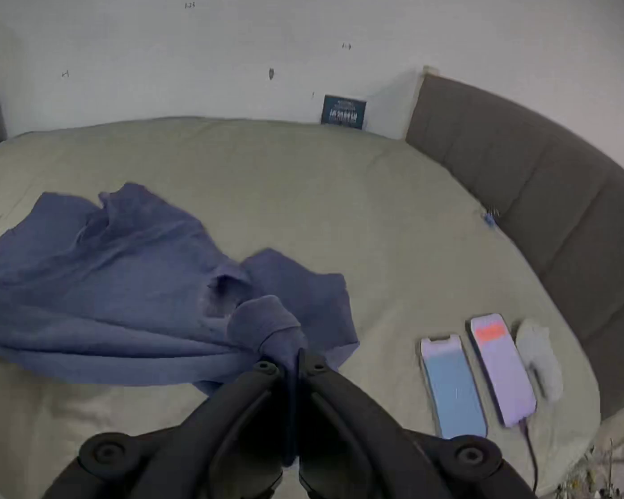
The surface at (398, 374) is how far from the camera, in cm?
Depth: 24.9 centimeters.
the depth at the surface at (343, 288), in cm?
The camera is 30.1 centimeters from the surface at (343, 288).
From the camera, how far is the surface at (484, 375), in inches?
I'd estimate 10.0 inches.
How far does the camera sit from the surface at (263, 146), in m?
Around 0.628 meters.
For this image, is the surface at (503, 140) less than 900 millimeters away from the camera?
Yes
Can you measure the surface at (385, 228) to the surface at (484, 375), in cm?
That's roughly 27.9 centimeters.
